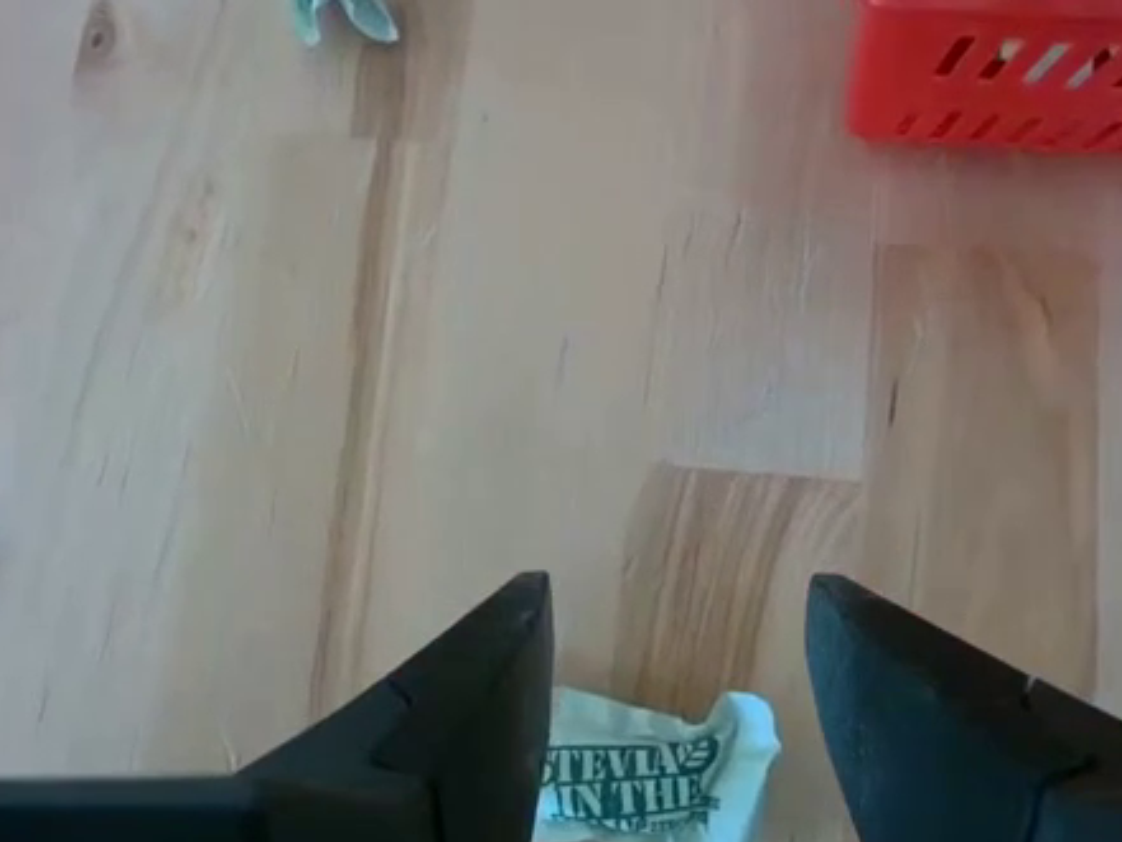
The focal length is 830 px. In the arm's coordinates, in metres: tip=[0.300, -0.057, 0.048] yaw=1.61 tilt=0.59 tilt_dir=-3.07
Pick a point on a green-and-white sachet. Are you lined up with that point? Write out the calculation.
Green-and-white sachet: pixel (650, 779)
Going straight down, the gripper lands at: (669, 627)
Gap right in the image ≈ -0.004 m
Gap up in the image ≈ -0.025 m
Image right, in the arm's axes = (cos(yaw), sin(yaw)) = (cos(1.61), sin(1.61)) = (-0.039, 0.999)
Image up, in the arm's axes = (-sin(yaw), cos(yaw)) = (-0.999, -0.039)
Move = gap right · image right + gap up · image up = -0.004 · (-0.039, 0.999) + (-0.025) · (-0.999, -0.039) = (0.025, -0.003) m
New position = tip + move = (0.300, -0.057) + (0.025, -0.003) = (0.325, -0.060) m
Length of the move = √(0.025² + (-0.003)²) = 0.025 m
Lined up (within 0.02 m)? 0.025 ≥ 0.02, so no
